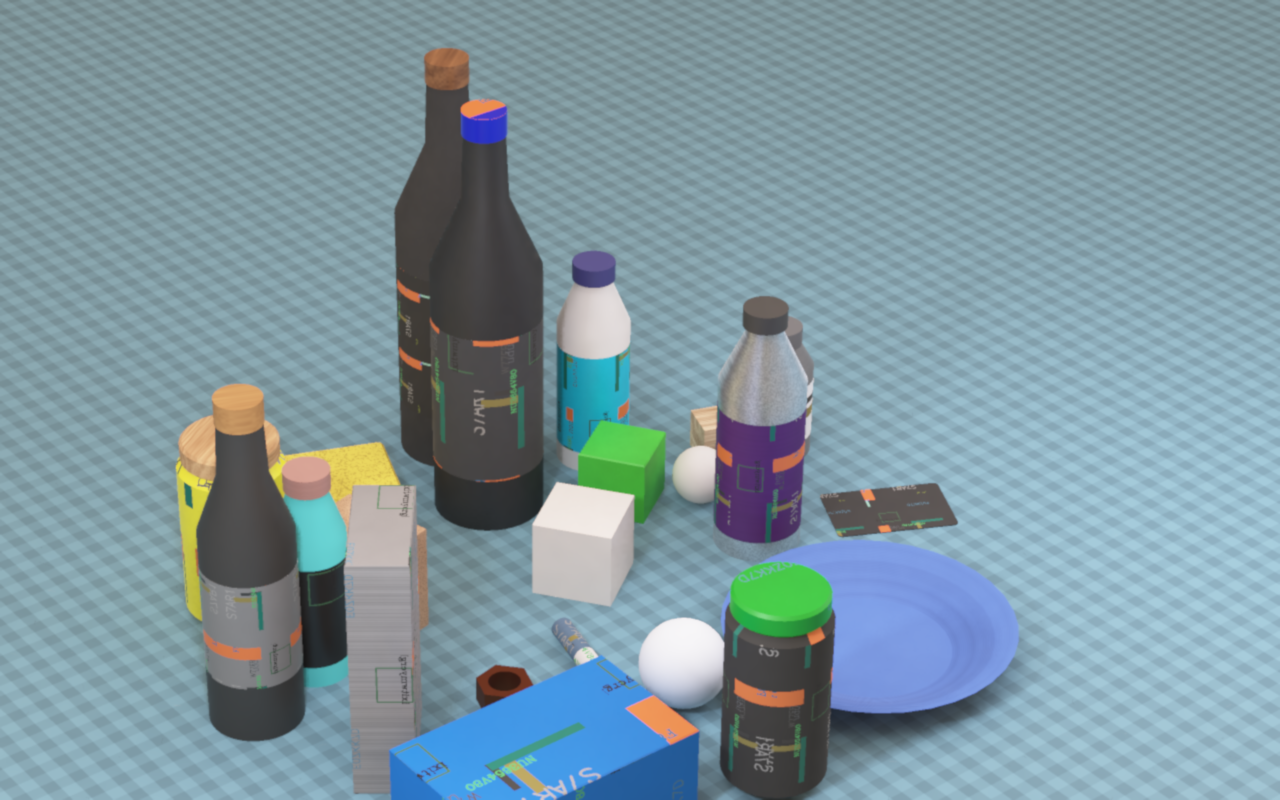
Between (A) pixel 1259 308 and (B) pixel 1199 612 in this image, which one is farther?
(A) pixel 1259 308

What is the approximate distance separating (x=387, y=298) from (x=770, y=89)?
1.623ft

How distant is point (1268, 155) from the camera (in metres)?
2.603

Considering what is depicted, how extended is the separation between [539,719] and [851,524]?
14.73 inches

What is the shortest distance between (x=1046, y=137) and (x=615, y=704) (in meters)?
0.971

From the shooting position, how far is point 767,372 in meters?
1.999

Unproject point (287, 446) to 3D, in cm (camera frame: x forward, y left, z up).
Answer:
(218.3, 25.2, -3.3)

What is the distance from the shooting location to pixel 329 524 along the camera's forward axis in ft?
6.191

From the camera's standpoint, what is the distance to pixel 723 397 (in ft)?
6.618

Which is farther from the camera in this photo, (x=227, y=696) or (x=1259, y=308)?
(x=1259, y=308)

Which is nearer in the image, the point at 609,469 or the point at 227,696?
the point at 227,696

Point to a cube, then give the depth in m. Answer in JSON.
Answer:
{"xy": [625, 464], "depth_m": 2.082}

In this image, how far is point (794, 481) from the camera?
2045mm

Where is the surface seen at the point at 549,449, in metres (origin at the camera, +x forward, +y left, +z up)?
(2.184, 0.065, -0.035)

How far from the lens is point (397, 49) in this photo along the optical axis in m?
2.760

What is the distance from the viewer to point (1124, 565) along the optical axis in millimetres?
2069

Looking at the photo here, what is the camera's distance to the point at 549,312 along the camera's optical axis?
2.354 m

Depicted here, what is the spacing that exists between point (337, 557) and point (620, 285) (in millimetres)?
556

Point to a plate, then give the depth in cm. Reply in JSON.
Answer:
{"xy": [907, 625], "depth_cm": 199.8}
